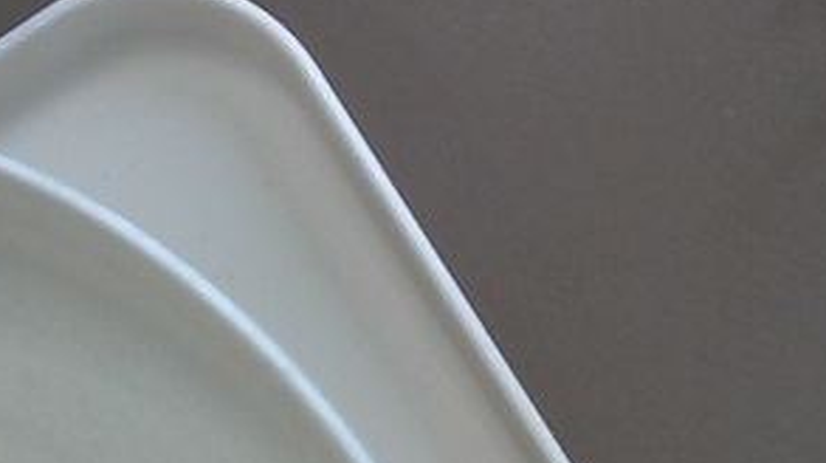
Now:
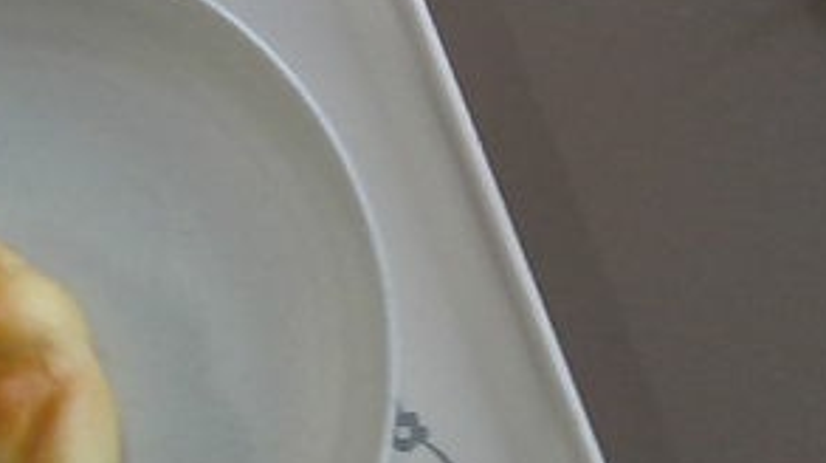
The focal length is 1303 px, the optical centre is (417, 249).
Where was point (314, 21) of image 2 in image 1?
[240, 214]
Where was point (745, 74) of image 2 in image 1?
out of view
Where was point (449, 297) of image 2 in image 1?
out of view
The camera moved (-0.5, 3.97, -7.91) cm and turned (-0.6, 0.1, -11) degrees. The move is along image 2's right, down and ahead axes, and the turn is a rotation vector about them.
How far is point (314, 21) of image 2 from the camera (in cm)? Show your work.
Same point in image 1: (240, 214)
Lens distortion: small
Without the rotation = (240, 214) rotated by (0.6, -0.1, 11) degrees = (249, 167)
Shift in y = 167 − 21 = 146 px
Pixels from centre = 167 − 249 = -82 px
Depth = (focal length × move down − pixels from centre × move ahead) / shift = (1303 × 3.97 − (-82) × (-7.91)) / 146 = (5172.91 − 648.62) / 146 = 4524.29 / 146 = 31.0 cm
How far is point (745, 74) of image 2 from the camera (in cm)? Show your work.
Same point in image 1: out of view, so can't triangulate
Depth ≈ 30.1 cm
